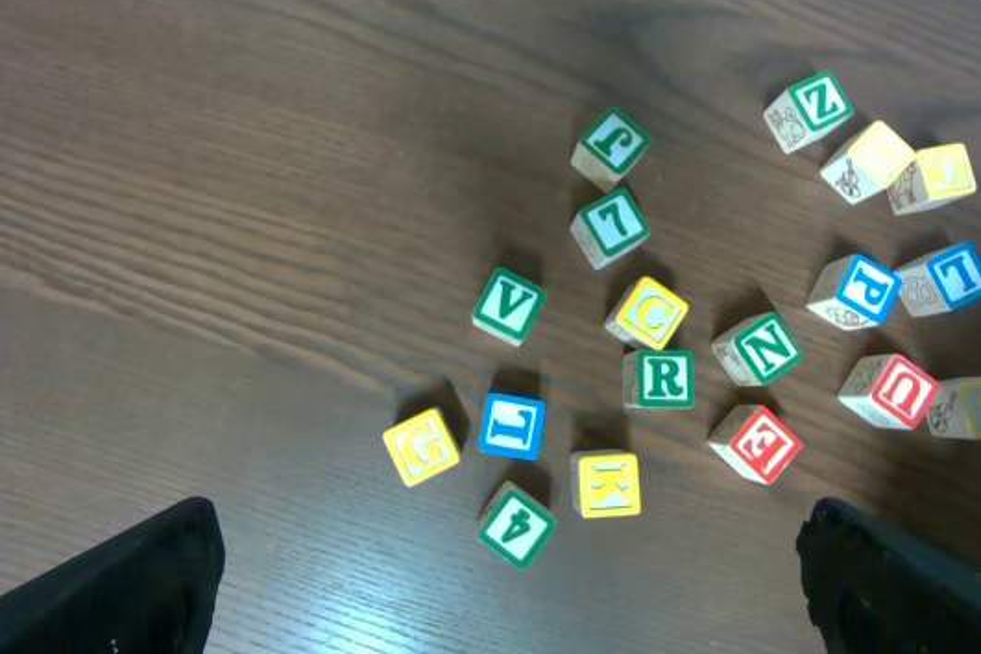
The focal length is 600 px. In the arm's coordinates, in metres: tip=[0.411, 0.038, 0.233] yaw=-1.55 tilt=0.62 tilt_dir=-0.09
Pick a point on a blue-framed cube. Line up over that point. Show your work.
Blue-framed cube: pixel (508, 438)
Where the gripper would land: (472, 451)
Gap right in the image ≈ 0.017 m
Gap up in the image ≈ 0.008 m
Image right, in the arm's axes = (cos(yaw), sin(yaw)) = (cos(-1.55), sin(-1.55)) = (0.021, -1.000)
Image up, in the arm's axes = (-sin(yaw), cos(yaw)) = (1.000, 0.021)
Move = gap right · image right + gap up · image up = 0.017 · (0.021, -1.000) + 0.008 · (1.000, 0.021) = (0.008, -0.017) m
New position = tip + move = (0.411, 0.038) + (0.008, -0.017) = (0.419, 0.021) m
Length of the move = √(0.008² + (-0.017)²) = 0.019 m
Lined up already (within 0.02 m)? 0.019 < 0.02, so yes
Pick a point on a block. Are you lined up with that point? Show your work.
Block: pixel (754, 442)
Where the gripper would land: (472, 451)
Gap right in the image ≈ 0.145 m
Gap up in the image ≈ 0.006 m
Image right, in the arm's axes = (cos(yaw), sin(yaw)) = (cos(-1.55), sin(-1.55)) = (0.021, -1.000)
Image up, in the arm's axes = (-sin(yaw), cos(yaw)) = (1.000, 0.021)
Move = gap right · image right + gap up · image up = 0.145 · (0.021, -1.000) + 0.006 · (1.000, 0.021) = (0.009, -0.145) m
New position = tip + move = (0.411, 0.038) + (0.009, -0.145) = (0.420, -0.107) m
Length of the move = √(0.009² + (-0.145)²) = 0.145 m
Lined up (within 0.02 m)? 0.145 ≥ 0.02, so no
